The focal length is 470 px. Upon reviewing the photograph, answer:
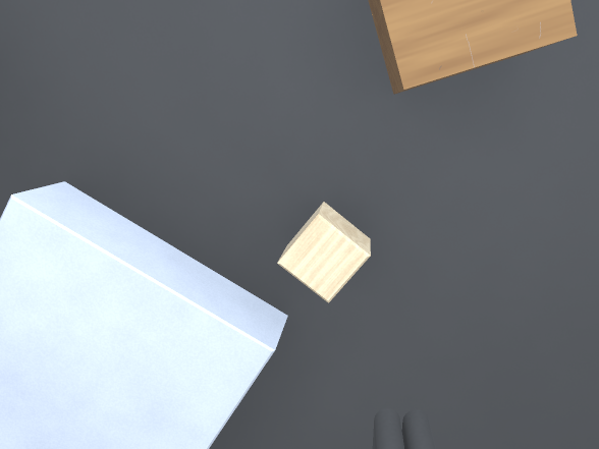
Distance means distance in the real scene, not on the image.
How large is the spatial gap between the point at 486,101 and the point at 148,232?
14.3 centimetres

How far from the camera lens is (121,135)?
19.2 cm

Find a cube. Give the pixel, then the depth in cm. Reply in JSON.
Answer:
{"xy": [464, 22], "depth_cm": 12.1}

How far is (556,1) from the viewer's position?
0.383 ft

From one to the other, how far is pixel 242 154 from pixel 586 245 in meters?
0.142

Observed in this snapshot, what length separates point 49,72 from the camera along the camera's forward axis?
190 mm

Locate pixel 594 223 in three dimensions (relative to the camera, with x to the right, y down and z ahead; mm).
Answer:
(117, 0, 174)

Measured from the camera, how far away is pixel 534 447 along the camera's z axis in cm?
20.1

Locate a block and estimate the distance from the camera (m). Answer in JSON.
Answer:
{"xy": [326, 253], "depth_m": 0.167}

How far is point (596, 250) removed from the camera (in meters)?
0.177

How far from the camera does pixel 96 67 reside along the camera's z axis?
0.613 ft

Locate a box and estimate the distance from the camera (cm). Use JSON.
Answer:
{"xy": [90, 346], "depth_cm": 18.1}

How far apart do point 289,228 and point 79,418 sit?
108mm

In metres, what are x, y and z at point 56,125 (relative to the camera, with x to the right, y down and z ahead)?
(-0.094, -0.039, 0.195)

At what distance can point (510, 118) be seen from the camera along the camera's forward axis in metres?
0.170

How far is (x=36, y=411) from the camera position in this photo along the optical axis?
0.191 meters

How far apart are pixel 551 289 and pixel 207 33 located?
169 millimetres
